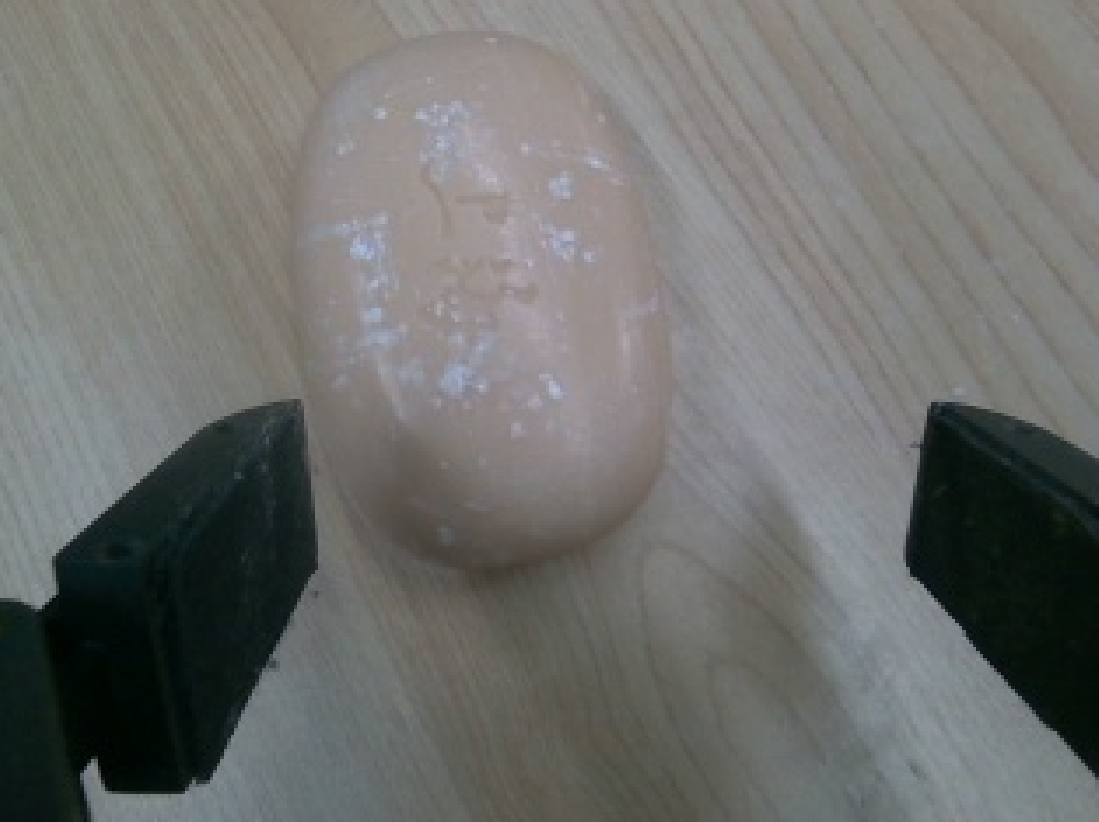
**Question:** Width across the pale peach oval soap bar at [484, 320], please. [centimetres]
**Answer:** The pale peach oval soap bar at [484, 320]: about 5.4 centimetres.

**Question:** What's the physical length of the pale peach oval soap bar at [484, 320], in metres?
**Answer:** 0.085 metres, roughly.

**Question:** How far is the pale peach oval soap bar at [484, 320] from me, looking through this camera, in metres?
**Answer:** It's roughly 0.110 metres from the lens.

